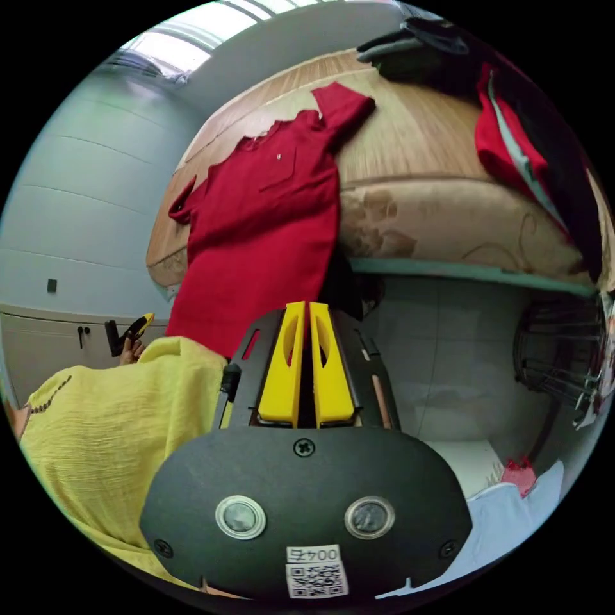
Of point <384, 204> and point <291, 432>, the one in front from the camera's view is point <291, 432>.
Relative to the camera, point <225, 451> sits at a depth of 1.7in.
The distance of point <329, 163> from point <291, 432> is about 15.0in.
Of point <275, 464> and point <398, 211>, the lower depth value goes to point <275, 464>.
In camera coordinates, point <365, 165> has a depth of 8.9in.
